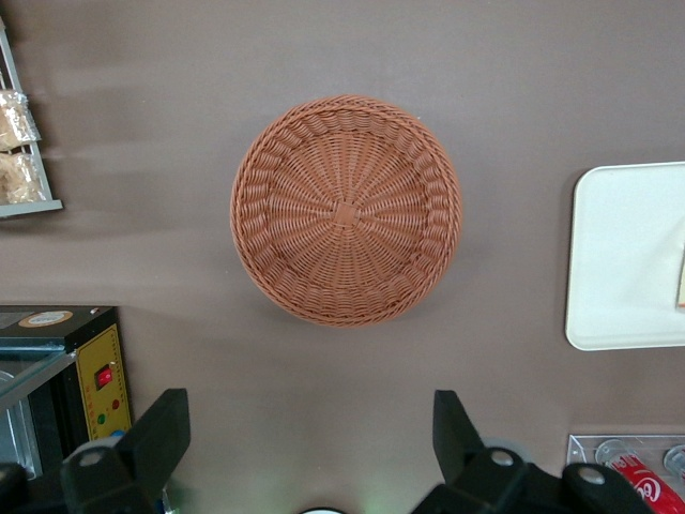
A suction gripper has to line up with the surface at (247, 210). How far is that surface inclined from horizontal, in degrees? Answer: 56
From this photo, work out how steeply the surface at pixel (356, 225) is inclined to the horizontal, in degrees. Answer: 1
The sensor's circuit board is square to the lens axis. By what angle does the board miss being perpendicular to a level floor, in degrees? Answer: 77
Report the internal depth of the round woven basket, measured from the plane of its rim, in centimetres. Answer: 4.7
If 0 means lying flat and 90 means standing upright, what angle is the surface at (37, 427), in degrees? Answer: 6
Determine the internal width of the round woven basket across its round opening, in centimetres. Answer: 27.5
